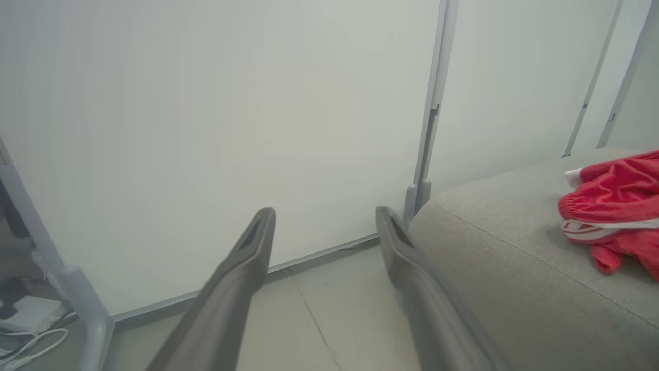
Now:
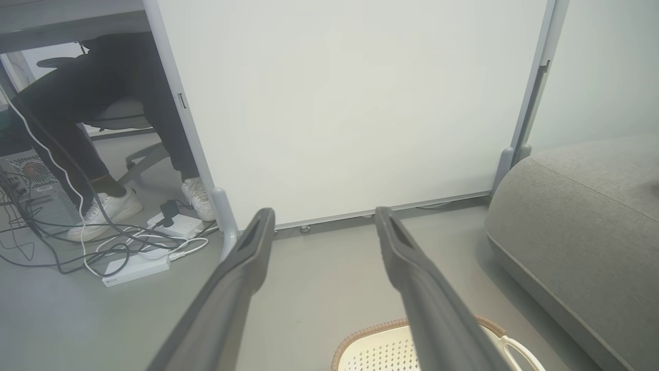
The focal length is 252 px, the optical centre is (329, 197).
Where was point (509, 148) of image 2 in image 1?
[413, 185]
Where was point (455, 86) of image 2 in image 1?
[359, 130]
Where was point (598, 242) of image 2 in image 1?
[509, 293]
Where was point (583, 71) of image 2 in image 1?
[466, 113]
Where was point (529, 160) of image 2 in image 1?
[433, 204]
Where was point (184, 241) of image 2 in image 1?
[31, 338]
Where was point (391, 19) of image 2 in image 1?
[285, 60]
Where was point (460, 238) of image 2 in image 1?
[380, 280]
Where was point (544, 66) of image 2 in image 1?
[435, 109]
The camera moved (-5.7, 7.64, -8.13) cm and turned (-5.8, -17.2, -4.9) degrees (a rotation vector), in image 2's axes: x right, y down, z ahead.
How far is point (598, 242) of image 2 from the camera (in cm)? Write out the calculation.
Same point in image 1: (509, 293)
Lens distortion: too large to triangulate
Estimated depth ~ 39.9 cm
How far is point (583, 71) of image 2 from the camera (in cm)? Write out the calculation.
Same point in image 1: (466, 113)
Lens distortion: too large to triangulate
Estimated depth ~ 74.3 cm
